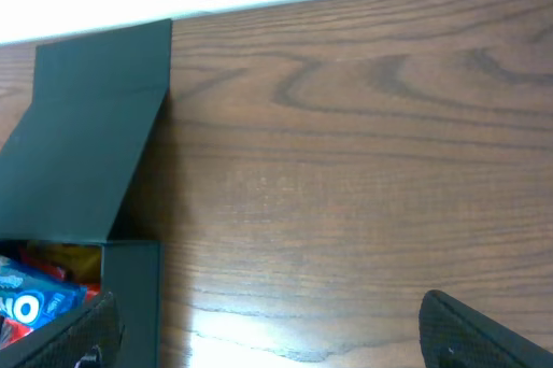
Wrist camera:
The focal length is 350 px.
L/R offset to the Oreo packet from the tips? Reply in plain English.

21.8 cm left, roughly.

How far ahead of your fingertips is the lid at 51,187, counting only the way the gripper faces? Reply in plain English.

23.7 cm ahead.

Is the lid at 51,187 positioned to the left or right of the gripper in this frame? Reply in plain English.

Confirmed: left.

